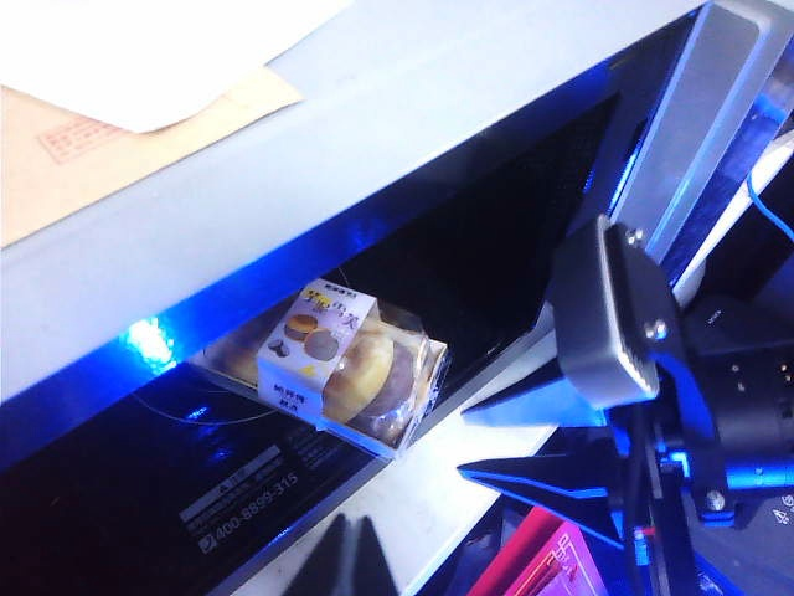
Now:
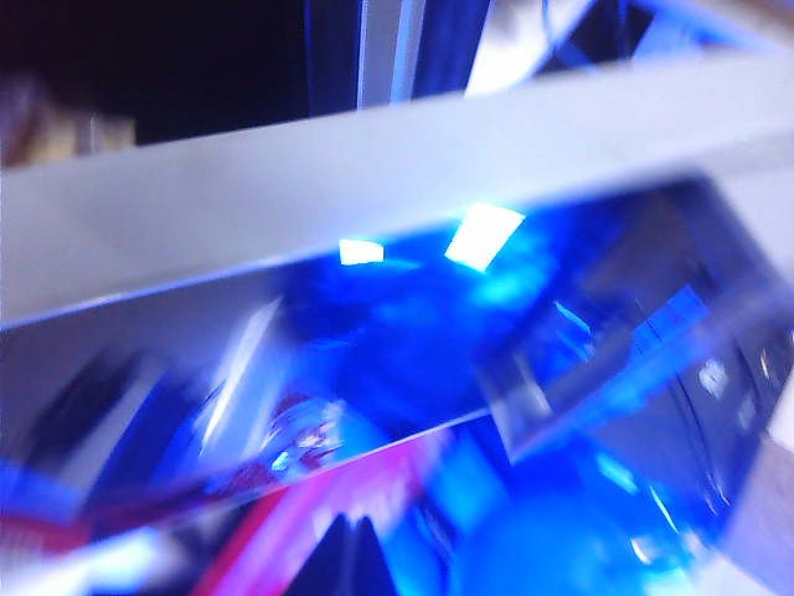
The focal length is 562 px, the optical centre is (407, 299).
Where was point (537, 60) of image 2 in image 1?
[738, 213]
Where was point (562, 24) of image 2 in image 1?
[763, 177]
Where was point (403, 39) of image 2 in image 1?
[662, 220]
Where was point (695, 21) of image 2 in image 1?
out of view
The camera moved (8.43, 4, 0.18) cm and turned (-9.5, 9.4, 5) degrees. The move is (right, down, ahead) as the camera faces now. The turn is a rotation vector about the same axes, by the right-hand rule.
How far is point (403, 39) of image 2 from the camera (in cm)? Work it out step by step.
Same point in image 1: (662, 220)
Lens distortion: small
Corrected for the turn = (662, 220) rotated by (9.5, -9.4, -5) degrees = (554, 111)
Disparity in x = 554 - 403 = 151 px
Pixels from centre = 554 - 407 = 147 px
Depth = (focal length * move right - pixels from centre * move ahead) / disparity = (562 * 8.43 - 147 * 0.18) / 151 = (4737.66 - 26.46) / 151 = 4711.2 / 151 = 31.2 cm
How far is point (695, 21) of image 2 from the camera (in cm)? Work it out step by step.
Same point in image 1: out of view, so can't triangulate
Estimated depth ≈ 58.4 cm
